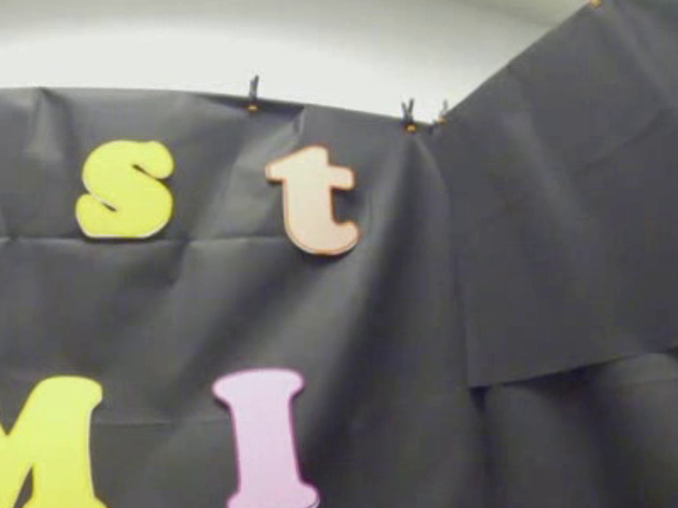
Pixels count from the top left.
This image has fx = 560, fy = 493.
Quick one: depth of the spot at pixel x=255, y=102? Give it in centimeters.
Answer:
125.1 centimeters
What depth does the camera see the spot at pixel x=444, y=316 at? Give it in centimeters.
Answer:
107.8 centimeters
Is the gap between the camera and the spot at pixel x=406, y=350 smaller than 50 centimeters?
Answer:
no
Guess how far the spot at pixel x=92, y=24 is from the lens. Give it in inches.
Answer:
51.2 inches
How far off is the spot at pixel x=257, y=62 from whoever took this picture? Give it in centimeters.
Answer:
147.0 centimeters
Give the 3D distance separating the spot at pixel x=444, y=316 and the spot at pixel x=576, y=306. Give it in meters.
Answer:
0.298 meters
